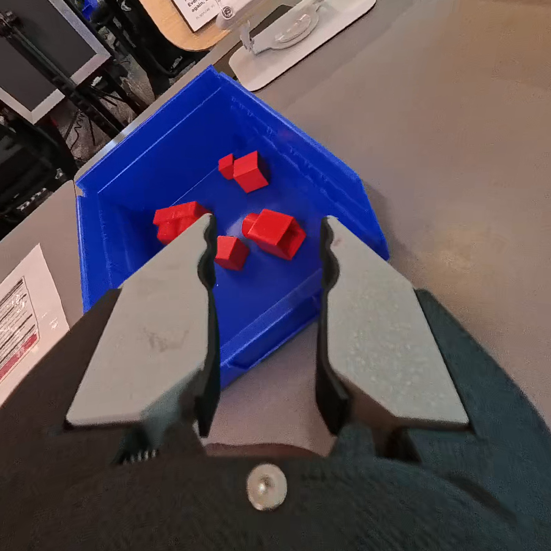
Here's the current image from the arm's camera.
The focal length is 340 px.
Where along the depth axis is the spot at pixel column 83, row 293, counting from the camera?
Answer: Roughly 277 mm
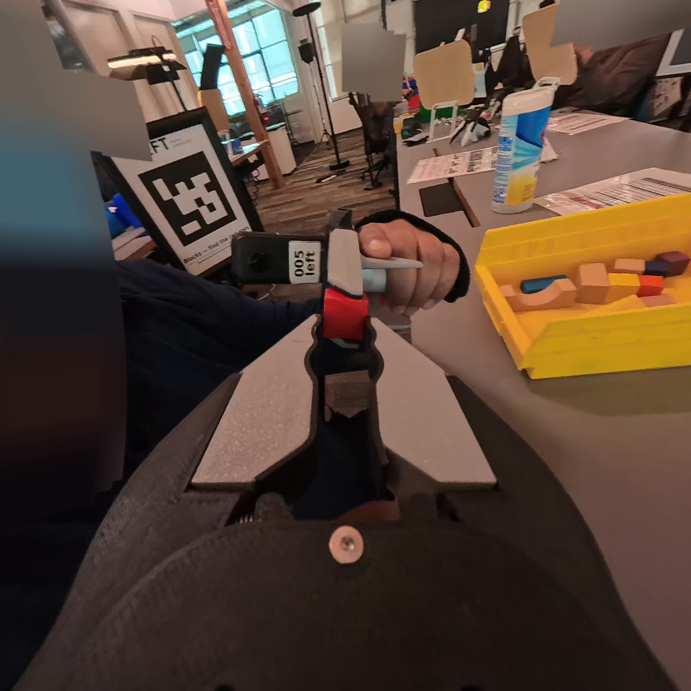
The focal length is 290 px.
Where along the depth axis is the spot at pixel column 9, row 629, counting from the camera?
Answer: Roughly 172 mm
